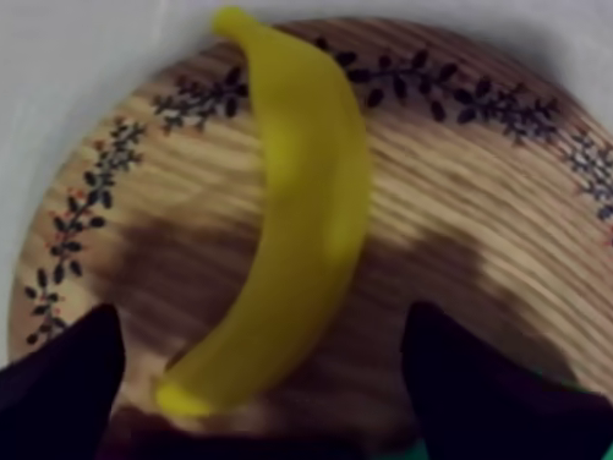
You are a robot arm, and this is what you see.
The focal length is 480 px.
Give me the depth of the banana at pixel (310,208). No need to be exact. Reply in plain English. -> From the lens, the banana at pixel (310,208) is about 5 in away.
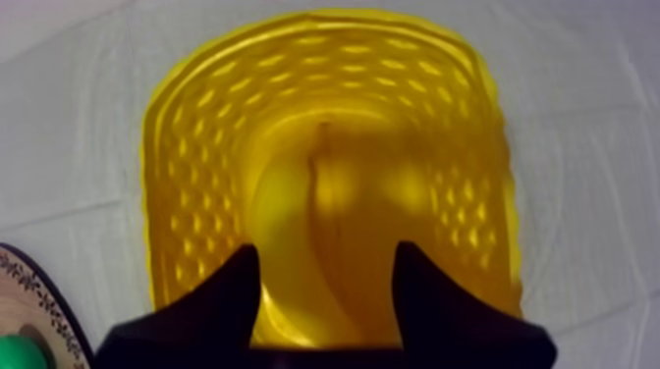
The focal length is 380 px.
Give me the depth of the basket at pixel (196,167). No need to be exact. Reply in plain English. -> From the lens, the basket at pixel (196,167) is about 9 in away.
